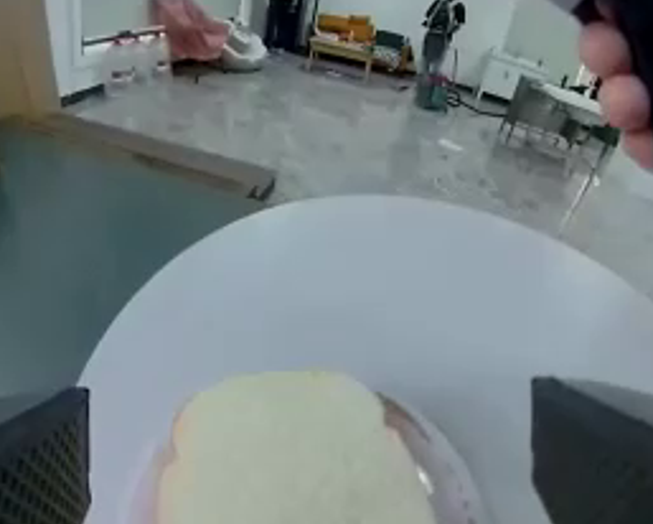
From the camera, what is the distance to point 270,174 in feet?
7.106

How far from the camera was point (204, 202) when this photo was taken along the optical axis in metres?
1.458

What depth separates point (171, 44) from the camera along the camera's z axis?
343.8cm

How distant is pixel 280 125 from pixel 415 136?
133.5 cm

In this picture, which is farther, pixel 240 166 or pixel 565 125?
pixel 565 125

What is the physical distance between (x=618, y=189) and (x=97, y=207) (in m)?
4.824

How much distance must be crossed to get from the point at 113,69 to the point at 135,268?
262.0 cm

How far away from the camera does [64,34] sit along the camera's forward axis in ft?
7.385

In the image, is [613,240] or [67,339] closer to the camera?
[67,339]

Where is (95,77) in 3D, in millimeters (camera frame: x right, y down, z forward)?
(-2011, -1553, 2758)

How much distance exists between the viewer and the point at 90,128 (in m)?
2.039

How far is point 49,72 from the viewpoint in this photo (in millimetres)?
2201

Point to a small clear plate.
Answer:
(456,466)

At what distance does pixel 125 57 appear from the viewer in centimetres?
279.4

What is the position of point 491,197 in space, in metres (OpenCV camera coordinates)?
(1.289, -0.483, 2.838)

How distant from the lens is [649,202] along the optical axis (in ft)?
12.014

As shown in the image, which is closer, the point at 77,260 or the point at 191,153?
the point at 77,260

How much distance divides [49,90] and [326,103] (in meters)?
2.628
